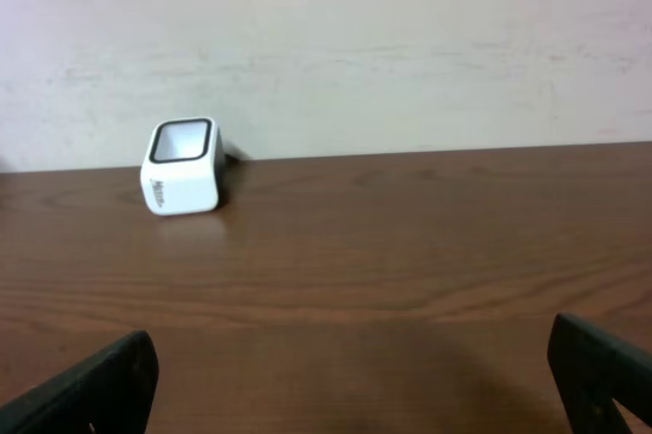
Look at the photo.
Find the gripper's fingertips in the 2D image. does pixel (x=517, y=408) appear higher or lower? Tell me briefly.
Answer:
Pixel (x=517, y=408) is lower in the 2D image.
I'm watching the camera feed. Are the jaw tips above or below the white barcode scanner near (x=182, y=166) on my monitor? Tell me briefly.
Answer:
In the image, the jaw tips are below the white barcode scanner near (x=182, y=166).
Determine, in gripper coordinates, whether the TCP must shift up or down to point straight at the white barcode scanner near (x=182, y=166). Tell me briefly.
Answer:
It's down.
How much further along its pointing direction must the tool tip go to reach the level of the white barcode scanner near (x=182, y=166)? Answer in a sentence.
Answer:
The gripper's remaining advance to be level with the white barcode scanner near (x=182, y=166) is 37.3 cm.
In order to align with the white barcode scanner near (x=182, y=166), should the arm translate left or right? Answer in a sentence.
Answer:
To line up with the white barcode scanner near (x=182, y=166), the gripper must shift left.
